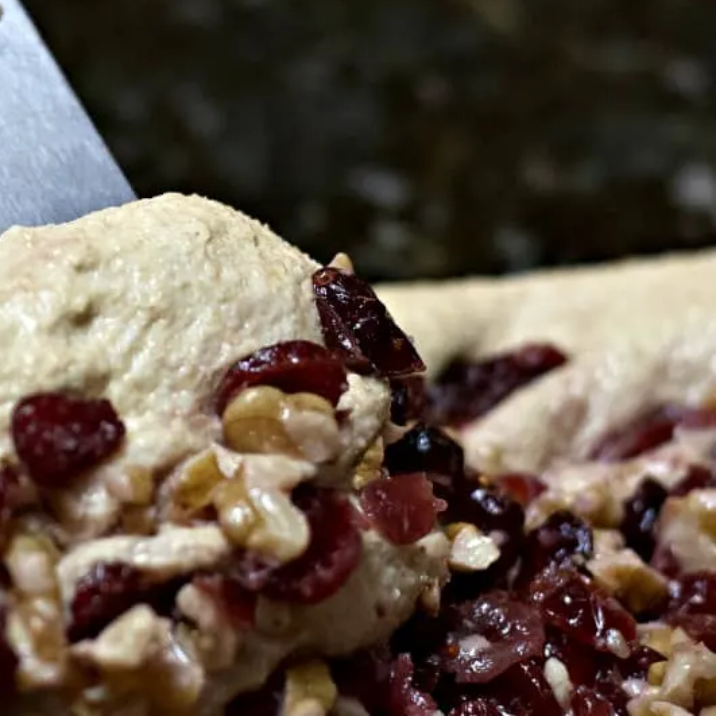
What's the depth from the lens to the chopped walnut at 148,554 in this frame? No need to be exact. 23 cm
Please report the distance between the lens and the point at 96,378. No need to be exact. 24 cm
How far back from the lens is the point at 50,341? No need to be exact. 24 cm
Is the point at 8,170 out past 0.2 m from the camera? yes
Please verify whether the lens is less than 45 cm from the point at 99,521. yes
